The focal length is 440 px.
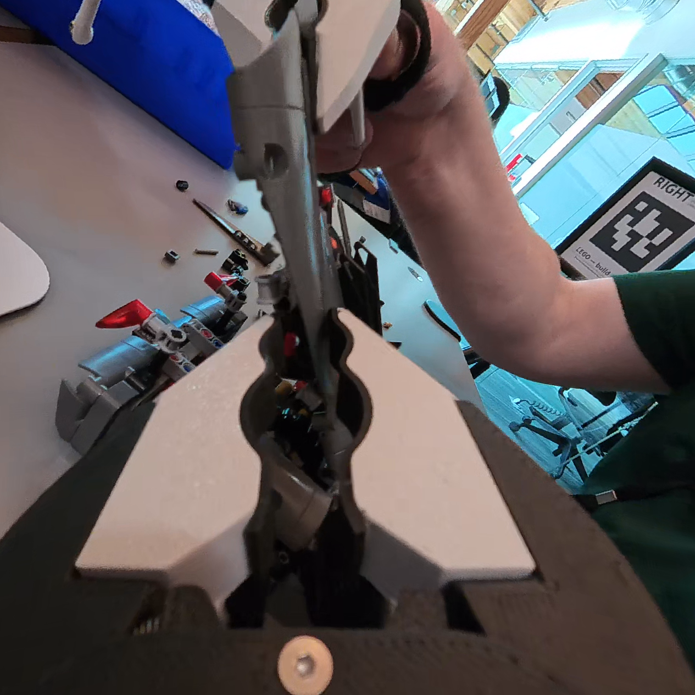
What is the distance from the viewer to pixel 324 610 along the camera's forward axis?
168mm

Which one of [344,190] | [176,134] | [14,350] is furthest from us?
[344,190]

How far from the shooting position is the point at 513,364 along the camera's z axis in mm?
437

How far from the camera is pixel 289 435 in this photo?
182 mm

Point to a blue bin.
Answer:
(100,21)

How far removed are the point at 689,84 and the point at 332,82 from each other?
523.2 cm

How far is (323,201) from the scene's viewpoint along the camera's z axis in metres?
0.158

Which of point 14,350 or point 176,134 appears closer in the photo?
point 14,350

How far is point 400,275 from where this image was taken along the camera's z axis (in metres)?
0.702

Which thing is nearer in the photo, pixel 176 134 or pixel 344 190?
pixel 176 134

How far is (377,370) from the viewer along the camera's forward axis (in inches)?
4.12

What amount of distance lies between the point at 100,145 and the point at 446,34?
263 mm

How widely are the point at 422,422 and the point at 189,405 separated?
4.8 centimetres

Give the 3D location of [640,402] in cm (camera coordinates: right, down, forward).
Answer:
(214.9, 41.7, 349.8)

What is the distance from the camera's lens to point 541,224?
4.393 metres

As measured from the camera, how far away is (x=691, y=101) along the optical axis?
4114mm

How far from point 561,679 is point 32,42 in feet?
1.794

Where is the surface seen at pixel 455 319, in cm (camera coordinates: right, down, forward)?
(9.5, -2.5, 41.4)

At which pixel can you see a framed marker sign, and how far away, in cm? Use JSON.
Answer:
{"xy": [648, 226], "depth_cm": 112.3}
